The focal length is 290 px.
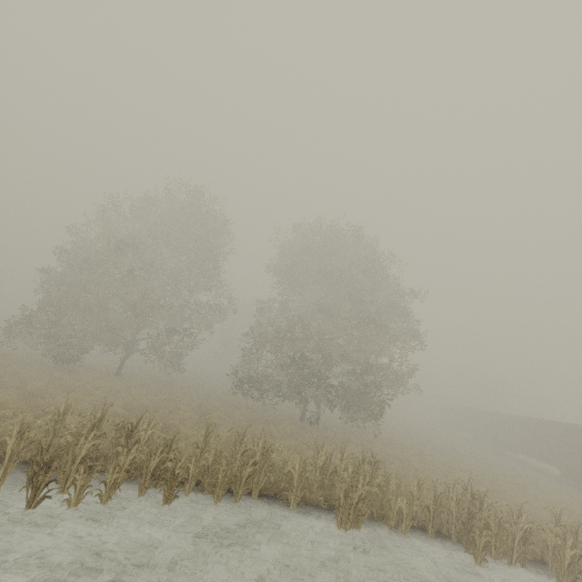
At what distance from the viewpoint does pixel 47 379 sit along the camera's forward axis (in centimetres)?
1762

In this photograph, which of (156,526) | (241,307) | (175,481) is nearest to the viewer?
(156,526)

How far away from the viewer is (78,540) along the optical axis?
626 centimetres

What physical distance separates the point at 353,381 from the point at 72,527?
16.5 m

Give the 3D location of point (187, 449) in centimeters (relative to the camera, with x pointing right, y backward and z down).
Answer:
(-392, -1105, 603)

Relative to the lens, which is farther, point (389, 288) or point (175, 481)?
point (389, 288)

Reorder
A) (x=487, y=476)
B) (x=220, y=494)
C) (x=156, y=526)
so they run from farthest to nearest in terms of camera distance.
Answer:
1. (x=487, y=476)
2. (x=220, y=494)
3. (x=156, y=526)

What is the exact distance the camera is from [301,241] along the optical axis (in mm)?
26734

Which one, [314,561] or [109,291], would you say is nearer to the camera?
[314,561]

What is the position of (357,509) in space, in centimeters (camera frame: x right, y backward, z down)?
(216, -939, 706)

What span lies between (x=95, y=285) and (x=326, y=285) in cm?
1993

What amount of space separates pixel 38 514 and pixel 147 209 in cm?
2209

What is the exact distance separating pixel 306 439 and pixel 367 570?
10244 millimetres

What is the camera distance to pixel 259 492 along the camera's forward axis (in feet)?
33.7

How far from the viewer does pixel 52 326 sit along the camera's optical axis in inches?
836

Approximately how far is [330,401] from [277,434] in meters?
4.89

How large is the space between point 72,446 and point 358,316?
57.3 ft

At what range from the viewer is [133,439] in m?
8.90

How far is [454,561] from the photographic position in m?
9.05

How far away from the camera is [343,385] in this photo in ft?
77.1

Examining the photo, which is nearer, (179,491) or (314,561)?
(314,561)
